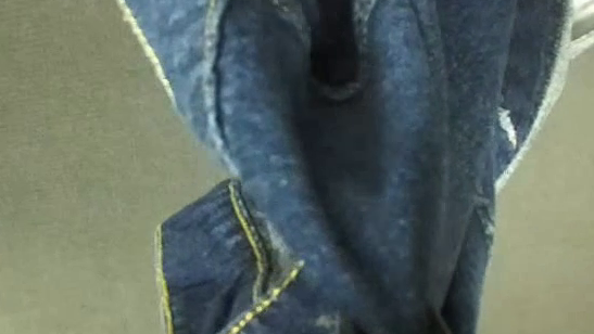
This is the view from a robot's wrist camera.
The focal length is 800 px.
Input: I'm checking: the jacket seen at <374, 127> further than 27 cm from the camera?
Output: no
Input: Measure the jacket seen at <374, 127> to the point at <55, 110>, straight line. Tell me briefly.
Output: Best guess: 162.1 cm.
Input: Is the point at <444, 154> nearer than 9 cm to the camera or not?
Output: no
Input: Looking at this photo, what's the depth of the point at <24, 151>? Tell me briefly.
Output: 173.6 cm, roughly.
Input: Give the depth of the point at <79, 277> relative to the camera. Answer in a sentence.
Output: Its depth is about 198.1 cm.
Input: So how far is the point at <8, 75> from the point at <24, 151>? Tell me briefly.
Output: Around 19.3 cm, point to point.
